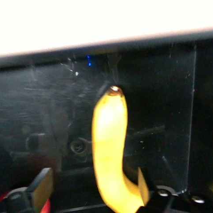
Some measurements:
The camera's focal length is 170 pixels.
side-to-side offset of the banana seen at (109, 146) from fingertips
right 1.3 cm
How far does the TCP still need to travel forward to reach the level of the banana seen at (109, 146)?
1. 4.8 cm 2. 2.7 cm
2
